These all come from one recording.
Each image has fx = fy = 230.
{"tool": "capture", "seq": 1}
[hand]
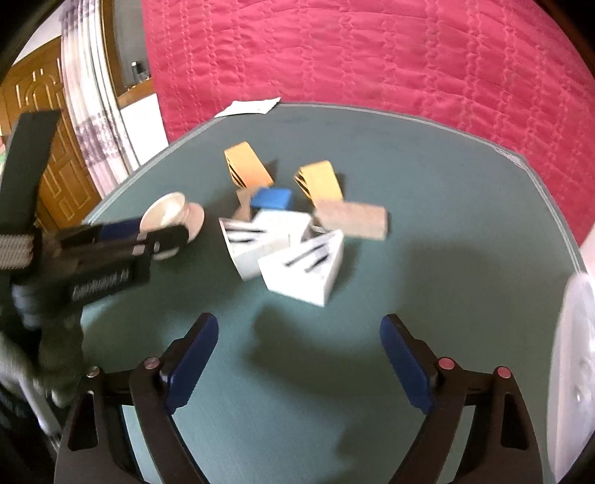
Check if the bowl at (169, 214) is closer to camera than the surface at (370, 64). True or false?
true

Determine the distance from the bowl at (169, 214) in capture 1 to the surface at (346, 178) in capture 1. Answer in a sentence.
The estimated distance from the surface at (346, 178) in capture 1 to the bowl at (169, 214) in capture 1 is 185 mm.

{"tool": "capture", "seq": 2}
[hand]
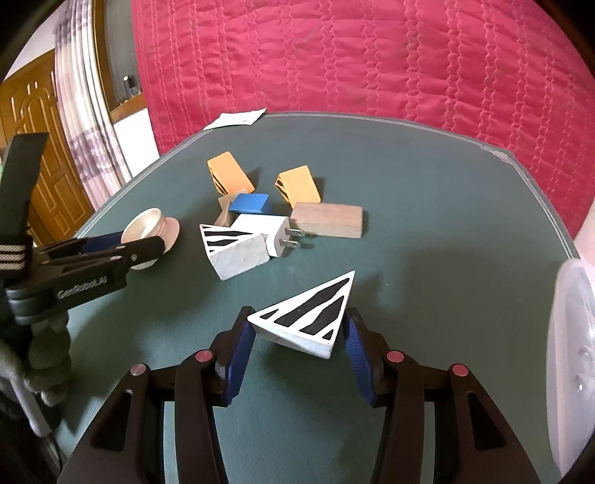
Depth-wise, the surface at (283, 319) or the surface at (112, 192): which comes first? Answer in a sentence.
Comparing how far the surface at (283, 319) and the surface at (112, 192) are from the camera, the nearer is the surface at (283, 319).

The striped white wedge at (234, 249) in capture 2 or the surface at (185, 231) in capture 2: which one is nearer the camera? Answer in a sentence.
Of the striped white wedge at (234, 249) in capture 2 and the surface at (185, 231) in capture 2, the camera is closer to the striped white wedge at (234, 249) in capture 2.

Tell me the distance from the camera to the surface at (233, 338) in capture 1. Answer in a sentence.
The camera sees the surface at (233, 338) in capture 1 at a depth of 138 mm.

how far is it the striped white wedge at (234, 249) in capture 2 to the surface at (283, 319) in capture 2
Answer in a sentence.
The estimated distance from the surface at (283, 319) in capture 2 to the striped white wedge at (234, 249) in capture 2 is 73 mm.

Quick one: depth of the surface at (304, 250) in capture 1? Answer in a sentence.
The surface at (304, 250) in capture 1 is at a depth of 141 mm.

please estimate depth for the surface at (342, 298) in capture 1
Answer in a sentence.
From where the picture was taken, the surface at (342, 298) in capture 1 is about 151 mm away.

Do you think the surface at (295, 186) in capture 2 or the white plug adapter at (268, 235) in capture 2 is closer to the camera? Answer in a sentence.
Comparing the surface at (295, 186) in capture 2 and the white plug adapter at (268, 235) in capture 2, the smaller distance from the camera belongs to the white plug adapter at (268, 235) in capture 2.

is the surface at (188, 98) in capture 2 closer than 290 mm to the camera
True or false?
false

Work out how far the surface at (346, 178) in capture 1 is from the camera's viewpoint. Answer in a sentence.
Looking through the camera, the surface at (346, 178) in capture 1 is about 243 mm away.

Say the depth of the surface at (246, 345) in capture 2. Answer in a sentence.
The depth of the surface at (246, 345) in capture 2 is 94 mm.

